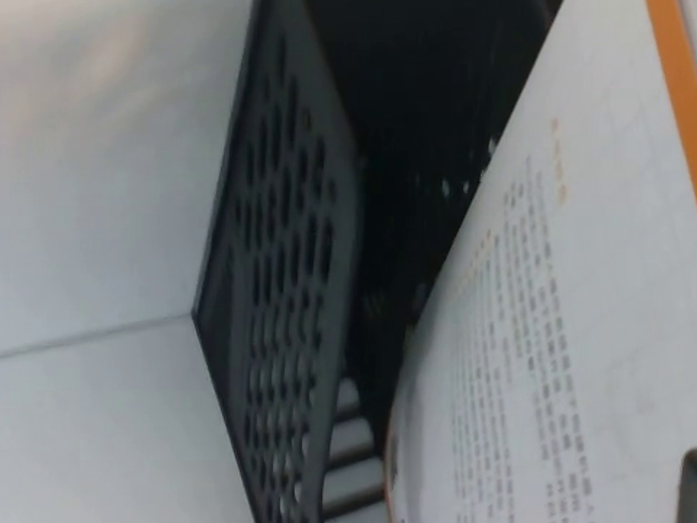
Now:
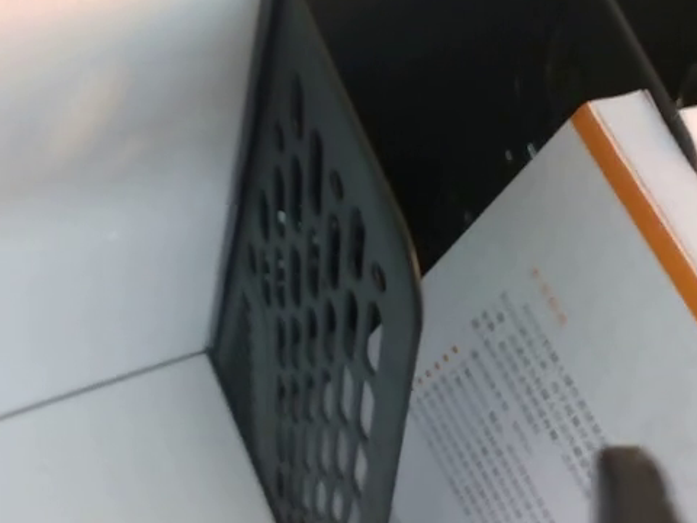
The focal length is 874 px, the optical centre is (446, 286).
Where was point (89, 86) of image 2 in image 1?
[116, 32]
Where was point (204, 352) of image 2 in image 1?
[189, 314]
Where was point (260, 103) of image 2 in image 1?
[253, 63]
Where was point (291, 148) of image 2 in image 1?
[274, 97]
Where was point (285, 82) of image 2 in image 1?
[272, 40]
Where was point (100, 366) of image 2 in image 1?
[96, 315]
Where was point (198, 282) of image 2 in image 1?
[190, 239]
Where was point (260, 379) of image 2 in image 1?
[237, 327]
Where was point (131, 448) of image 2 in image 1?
[116, 397]
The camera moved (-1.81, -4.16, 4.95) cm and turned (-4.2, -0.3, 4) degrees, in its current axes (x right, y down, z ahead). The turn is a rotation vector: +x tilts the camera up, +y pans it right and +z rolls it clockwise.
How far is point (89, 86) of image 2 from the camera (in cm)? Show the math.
Match in image 1: (116, 32)
Lens distortion: small
Without the rotation = (116, 32) rotated by (4.2, 0.3, -4) degrees = (94, -14)
Shift in y = -14 - 86 = -100 px
Pixels from centre = -14 - 286 = -300 px
Depth = (focal length * move down - pixels from centre * move ahead) / shift = (874 * (-4.16) - (-300) * 4.95) / (-100) = (-3635.84 - (-1485)) / (-100) = -2150.84 / (-100) = 21.5 cm
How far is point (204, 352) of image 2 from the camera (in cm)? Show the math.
Match in image 1: (189, 314)
Lens distortion: small
Without the rotation = (189, 314) rotated by (4.2, 0.3, -4) degrees = (194, 268)
Shift in y = 268 - 352 = -84 px
Pixels from centre = 268 - 286 = -18 px
Depth = (focal length * move down - pixels from centre * move ahead) / shift = (874 * (-4.16) - (-18) * 4.95) / (-84) = (-3635.84 - (-89.1)) / (-84) = -3546.74 / (-84) = 42.2 cm
